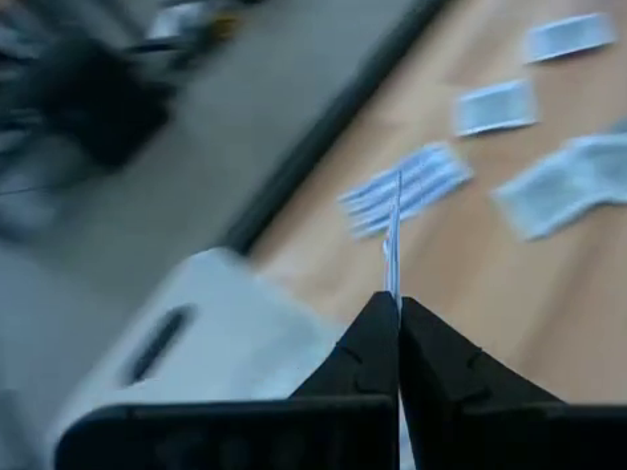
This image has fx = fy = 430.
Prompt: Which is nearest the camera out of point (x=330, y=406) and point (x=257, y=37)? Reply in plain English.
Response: Point (x=330, y=406), it seems.

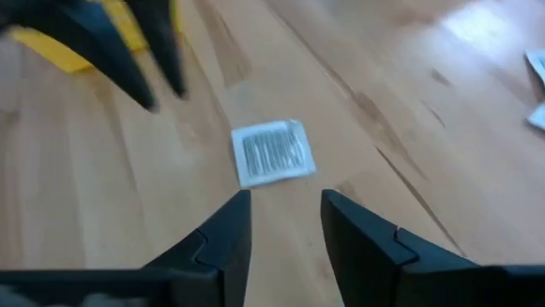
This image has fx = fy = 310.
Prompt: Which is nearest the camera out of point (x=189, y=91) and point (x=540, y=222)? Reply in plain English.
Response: Point (x=540, y=222), it seems.

